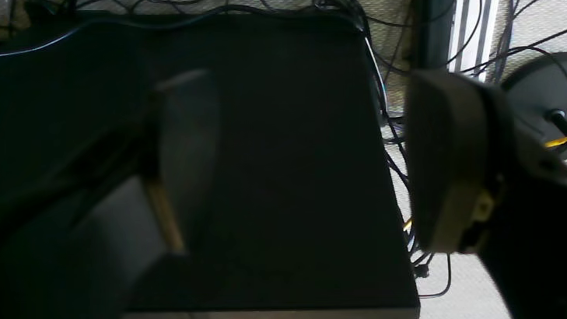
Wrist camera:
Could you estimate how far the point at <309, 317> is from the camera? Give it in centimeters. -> about 26.2 cm
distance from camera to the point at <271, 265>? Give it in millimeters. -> about 282 mm
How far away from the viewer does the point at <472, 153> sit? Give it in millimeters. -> about 80 mm
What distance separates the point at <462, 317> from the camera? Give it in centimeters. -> about 113.6 cm
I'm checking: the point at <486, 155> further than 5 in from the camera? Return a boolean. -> false
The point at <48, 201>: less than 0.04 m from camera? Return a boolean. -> false
